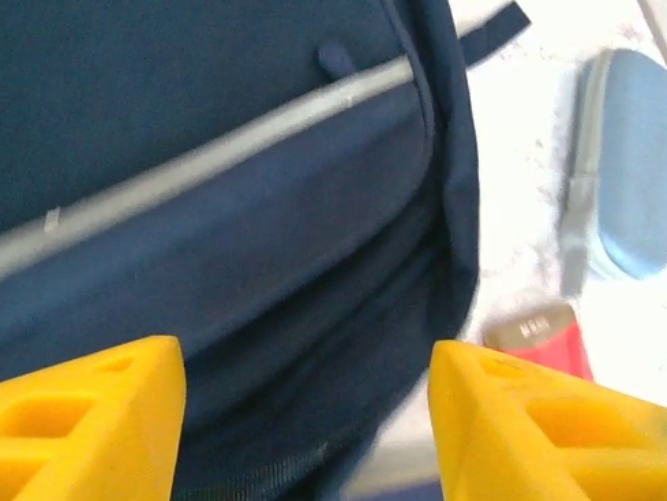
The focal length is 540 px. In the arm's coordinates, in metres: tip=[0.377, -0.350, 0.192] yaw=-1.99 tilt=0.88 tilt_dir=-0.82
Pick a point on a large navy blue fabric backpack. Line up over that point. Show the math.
Large navy blue fabric backpack: pixel (182, 120)
Going straight down, the gripper lands at: (183, 357)
Error right in the picture ≈ -0.007 m
Error up in the picture ≈ 0.087 m
Picture right, in the arm's axes = (cos(yaw), sin(yaw)) = (cos(-1.99), sin(-1.99)) = (-0.407, -0.913)
Picture up, in the arm's axes = (-sin(yaw), cos(yaw)) = (0.913, -0.407)
Move = error right · picture right + error up · picture up = -0.007 · (-0.407, -0.913) + 0.087 · (0.913, -0.407) = (0.082, -0.029) m
Target = tip + move = (0.377, -0.350) + (0.082, -0.029) = (0.459, -0.379) m
Length of the move = √(0.082² + (-0.029)²) = 0.087 m
Lined up before moving (within 0.02 m)? 0.087 ≥ 0.02, so no
